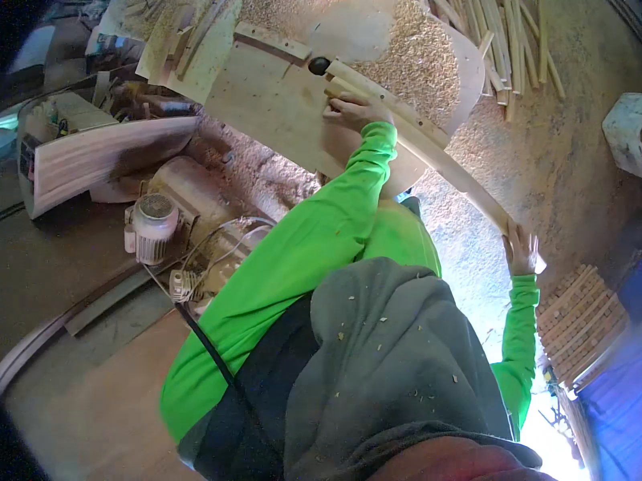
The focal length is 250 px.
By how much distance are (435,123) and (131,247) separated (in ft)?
3.547

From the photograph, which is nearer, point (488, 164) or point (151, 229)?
point (151, 229)

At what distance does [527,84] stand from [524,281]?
3.886 feet

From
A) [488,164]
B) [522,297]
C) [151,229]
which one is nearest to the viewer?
[522,297]

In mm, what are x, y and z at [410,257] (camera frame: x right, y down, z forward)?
(145, 27, 383)

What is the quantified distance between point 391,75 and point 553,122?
50.82 inches

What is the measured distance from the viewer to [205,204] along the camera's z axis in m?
0.964

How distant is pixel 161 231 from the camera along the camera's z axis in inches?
29.87

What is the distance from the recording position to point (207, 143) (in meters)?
1.416

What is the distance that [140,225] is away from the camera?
0.723 meters

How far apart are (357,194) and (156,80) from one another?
27.52 inches

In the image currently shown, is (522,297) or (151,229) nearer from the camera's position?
(522,297)

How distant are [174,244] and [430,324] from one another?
3.321 ft

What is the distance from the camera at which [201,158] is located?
4.808ft

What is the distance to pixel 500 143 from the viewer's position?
991mm

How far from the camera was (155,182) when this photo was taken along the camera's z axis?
3.062 ft

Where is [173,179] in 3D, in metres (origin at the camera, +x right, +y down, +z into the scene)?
(-0.670, -0.272, 0.948)

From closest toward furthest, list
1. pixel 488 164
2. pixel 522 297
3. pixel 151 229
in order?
pixel 522 297
pixel 151 229
pixel 488 164

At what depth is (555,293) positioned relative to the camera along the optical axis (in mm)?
1210

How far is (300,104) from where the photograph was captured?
468 mm

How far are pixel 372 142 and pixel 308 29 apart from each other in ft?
1.034

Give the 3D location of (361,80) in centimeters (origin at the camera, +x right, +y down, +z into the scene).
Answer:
(7.2, -31.8, 41.0)

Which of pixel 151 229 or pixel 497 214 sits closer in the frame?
pixel 497 214
